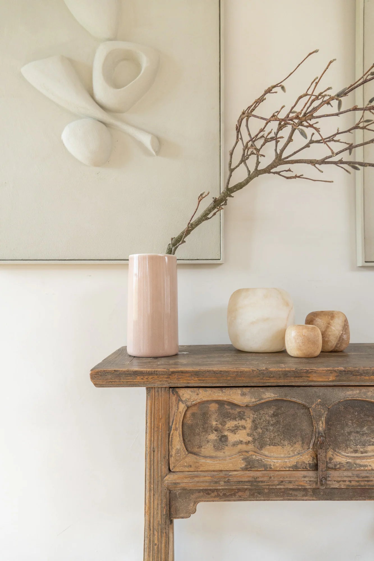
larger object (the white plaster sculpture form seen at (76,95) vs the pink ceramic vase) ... The white plaster sculpture form.
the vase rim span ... 4.9 inches.
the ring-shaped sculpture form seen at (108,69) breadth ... 7.7 inches.
